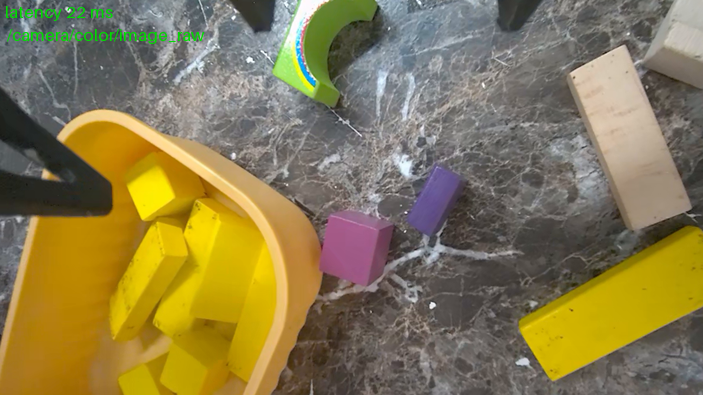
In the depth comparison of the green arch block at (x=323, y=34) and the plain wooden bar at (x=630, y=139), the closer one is the plain wooden bar.
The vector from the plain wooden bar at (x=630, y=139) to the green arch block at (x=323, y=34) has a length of 16 centimetres.
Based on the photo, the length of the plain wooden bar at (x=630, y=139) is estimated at 7 centimetres.
